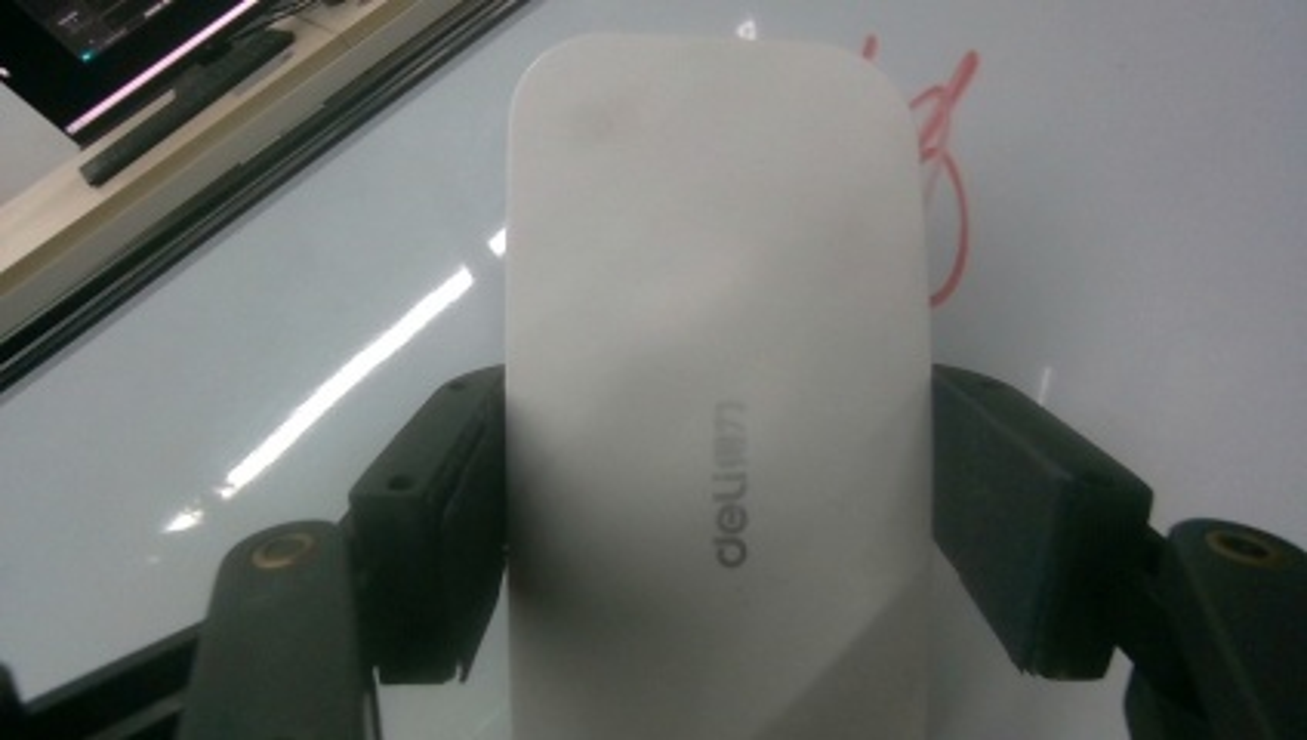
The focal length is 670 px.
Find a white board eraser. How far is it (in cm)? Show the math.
Pixel: (719, 316)
Endpoints: (507, 388), (926, 388)
Span in the image = 926 − 507 = 419 px
True span ≈ 6.1 cm
Depth = focal length × true span / span in the image = 670 × 6.1 / 419 = 9.8 cm
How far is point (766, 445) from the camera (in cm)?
9.6
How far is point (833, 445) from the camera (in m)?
0.097
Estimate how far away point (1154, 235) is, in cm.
33.0
